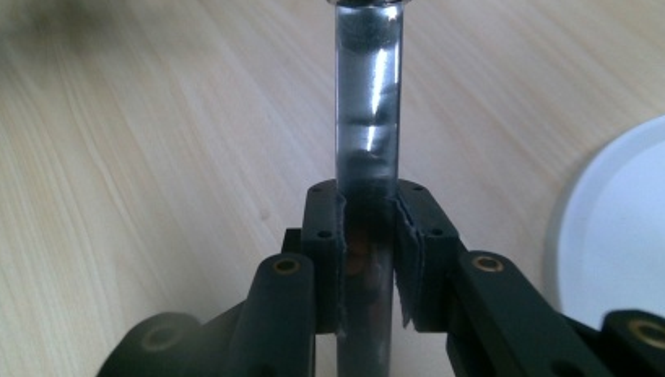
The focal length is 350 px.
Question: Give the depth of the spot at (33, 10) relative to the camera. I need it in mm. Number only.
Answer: 262

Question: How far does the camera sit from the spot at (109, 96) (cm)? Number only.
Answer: 22.9

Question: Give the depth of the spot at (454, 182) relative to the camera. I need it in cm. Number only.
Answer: 19.3

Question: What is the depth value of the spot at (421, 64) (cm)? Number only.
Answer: 22.3

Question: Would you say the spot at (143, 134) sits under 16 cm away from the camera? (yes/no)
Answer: no

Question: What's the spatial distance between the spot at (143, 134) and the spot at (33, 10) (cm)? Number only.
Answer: 15.3

